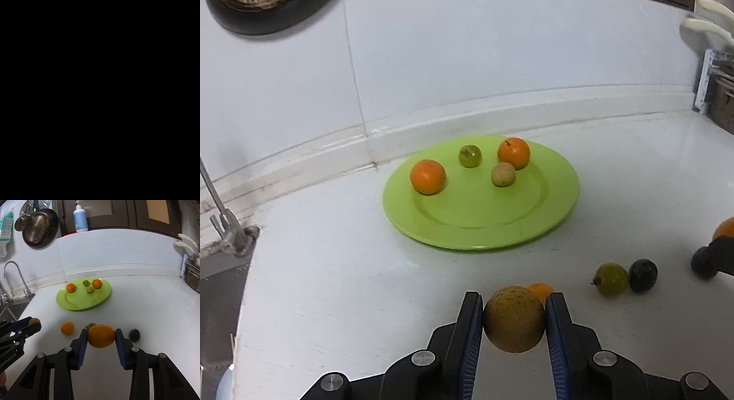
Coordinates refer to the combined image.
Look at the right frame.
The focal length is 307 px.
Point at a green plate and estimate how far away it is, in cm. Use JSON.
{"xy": [497, 229], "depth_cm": 28.6}
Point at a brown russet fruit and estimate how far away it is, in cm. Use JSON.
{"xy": [515, 319], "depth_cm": 11.1}
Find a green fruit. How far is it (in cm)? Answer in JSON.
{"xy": [612, 280], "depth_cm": 22.6}
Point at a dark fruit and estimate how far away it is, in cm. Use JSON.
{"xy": [643, 275], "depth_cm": 23.0}
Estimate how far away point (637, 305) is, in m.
0.231
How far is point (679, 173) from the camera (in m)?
0.393
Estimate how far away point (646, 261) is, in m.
0.236
